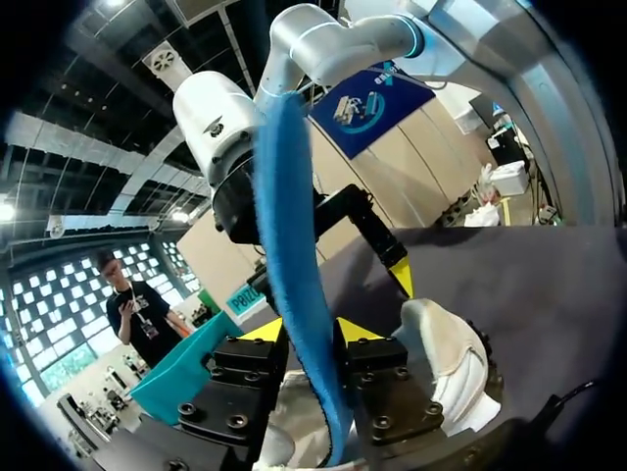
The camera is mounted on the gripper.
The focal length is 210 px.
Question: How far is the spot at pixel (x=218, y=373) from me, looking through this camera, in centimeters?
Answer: 6.6 centimeters

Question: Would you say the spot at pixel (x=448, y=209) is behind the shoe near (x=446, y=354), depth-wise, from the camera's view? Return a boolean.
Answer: True

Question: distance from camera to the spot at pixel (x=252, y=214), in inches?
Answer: 4.6 inches

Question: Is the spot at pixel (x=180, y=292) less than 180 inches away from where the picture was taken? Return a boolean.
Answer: False

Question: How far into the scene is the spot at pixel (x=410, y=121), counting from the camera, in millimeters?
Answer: 1917 millimeters

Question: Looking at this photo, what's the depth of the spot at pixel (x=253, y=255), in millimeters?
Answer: 2369 millimeters

